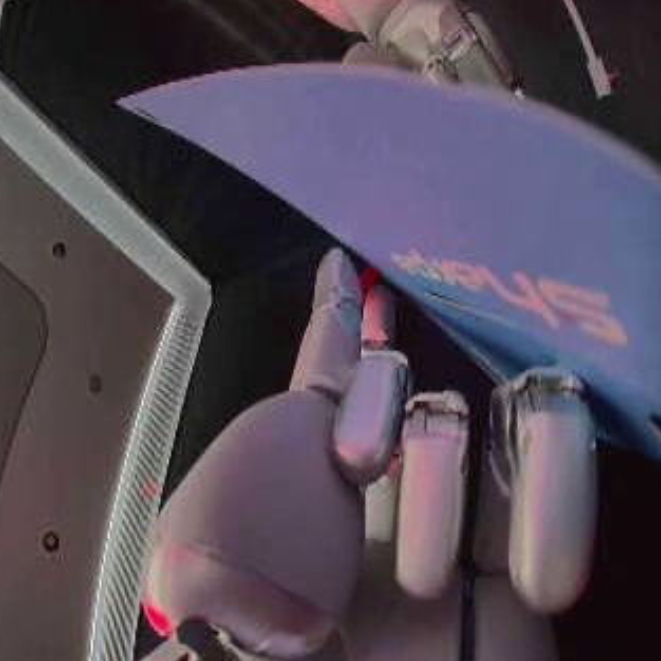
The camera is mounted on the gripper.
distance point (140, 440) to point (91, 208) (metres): 1.08
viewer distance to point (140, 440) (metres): 1.28
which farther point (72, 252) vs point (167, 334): point (167, 334)
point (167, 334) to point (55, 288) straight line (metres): 0.67
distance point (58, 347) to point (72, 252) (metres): 0.40
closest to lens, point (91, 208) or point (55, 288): point (55, 288)
